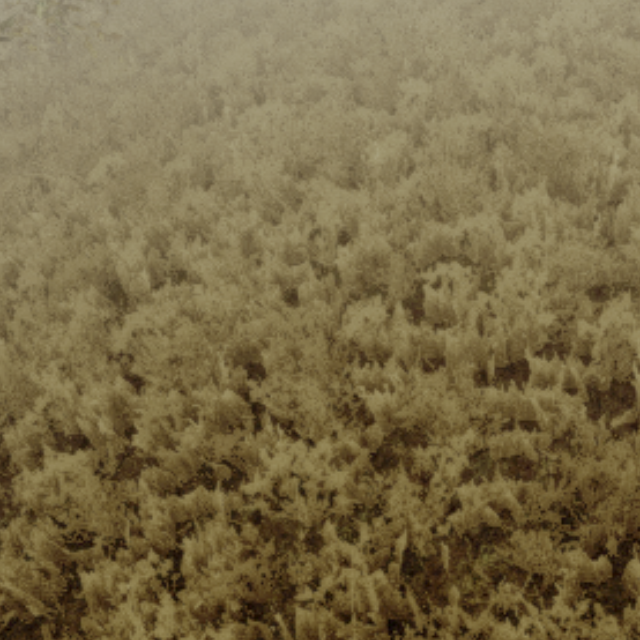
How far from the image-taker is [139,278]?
663 centimetres

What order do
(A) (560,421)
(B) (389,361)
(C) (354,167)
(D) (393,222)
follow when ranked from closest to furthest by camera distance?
(A) (560,421) < (B) (389,361) < (D) (393,222) < (C) (354,167)

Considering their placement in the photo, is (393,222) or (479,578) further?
(393,222)

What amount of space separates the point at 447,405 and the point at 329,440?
0.82 m

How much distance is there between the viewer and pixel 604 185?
6051 mm

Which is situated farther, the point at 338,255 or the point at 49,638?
the point at 338,255

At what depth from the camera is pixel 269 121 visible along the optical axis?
8057 millimetres

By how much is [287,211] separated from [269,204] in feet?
1.41

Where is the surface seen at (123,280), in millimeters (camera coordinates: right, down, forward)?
(-1786, -370, 6610)

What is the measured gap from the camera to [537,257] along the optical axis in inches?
220

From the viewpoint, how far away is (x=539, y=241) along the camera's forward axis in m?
5.60

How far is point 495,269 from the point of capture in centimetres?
593

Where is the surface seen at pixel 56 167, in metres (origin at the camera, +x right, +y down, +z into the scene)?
(-3.14, -1.83, 8.58)

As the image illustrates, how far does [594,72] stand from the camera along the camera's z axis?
699cm

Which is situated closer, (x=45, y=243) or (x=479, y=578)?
(x=479, y=578)

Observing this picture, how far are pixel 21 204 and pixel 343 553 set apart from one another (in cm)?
592

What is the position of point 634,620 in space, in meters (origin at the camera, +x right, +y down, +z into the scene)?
(1.49, 1.42, 3.65)

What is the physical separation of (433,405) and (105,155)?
18.1 feet

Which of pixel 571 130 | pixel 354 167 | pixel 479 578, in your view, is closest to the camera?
pixel 479 578

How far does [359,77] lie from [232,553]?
19.8ft

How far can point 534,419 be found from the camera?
192 inches

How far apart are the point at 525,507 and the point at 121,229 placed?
16.3ft

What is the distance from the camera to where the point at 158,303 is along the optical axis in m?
6.48
